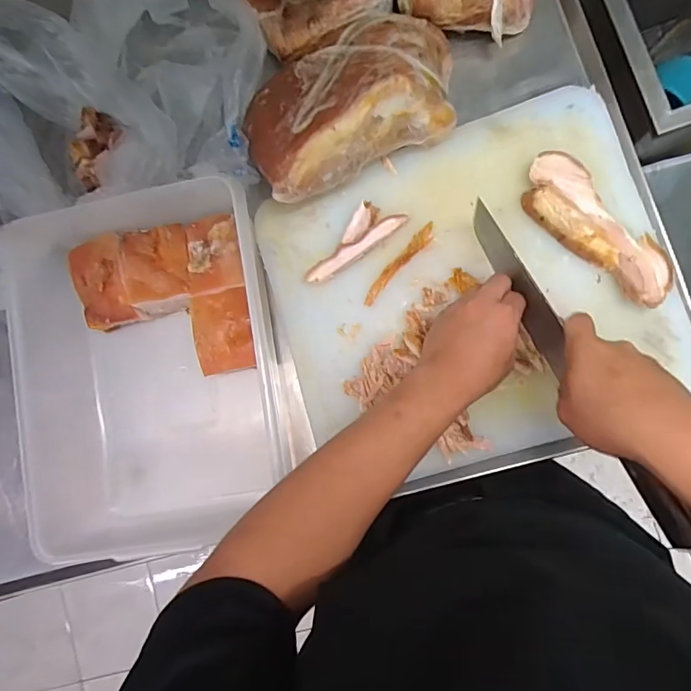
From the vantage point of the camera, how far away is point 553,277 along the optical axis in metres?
0.48

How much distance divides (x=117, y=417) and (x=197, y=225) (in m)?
0.25

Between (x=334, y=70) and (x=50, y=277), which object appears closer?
(x=334, y=70)

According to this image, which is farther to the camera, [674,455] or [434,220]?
[434,220]

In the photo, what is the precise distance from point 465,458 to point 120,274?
42.1 centimetres

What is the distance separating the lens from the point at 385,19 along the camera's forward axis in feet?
1.55

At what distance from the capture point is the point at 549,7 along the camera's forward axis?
51.5 cm

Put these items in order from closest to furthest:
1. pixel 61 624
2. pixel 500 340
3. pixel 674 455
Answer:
1. pixel 674 455
2. pixel 500 340
3. pixel 61 624

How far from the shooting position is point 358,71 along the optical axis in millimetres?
441

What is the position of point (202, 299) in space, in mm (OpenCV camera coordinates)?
(-153, -49, 493)

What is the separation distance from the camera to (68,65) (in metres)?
0.53

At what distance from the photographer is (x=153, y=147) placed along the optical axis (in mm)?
503

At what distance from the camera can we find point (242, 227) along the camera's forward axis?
452mm

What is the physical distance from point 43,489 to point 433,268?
0.47m

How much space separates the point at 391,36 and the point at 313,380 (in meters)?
0.35

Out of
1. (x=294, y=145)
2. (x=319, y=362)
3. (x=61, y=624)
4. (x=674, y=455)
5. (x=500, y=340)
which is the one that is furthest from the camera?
(x=61, y=624)

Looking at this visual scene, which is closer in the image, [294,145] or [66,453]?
[294,145]

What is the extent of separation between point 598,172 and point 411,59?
0.734ft

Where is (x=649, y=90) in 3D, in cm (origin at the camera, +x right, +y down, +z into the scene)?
(41.6, -34.9, 63.0)

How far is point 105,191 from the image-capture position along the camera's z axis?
0.49 m

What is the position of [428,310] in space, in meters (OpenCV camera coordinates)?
(0.088, -0.037, 0.491)

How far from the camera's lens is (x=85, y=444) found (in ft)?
1.73

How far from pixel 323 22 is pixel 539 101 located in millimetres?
248
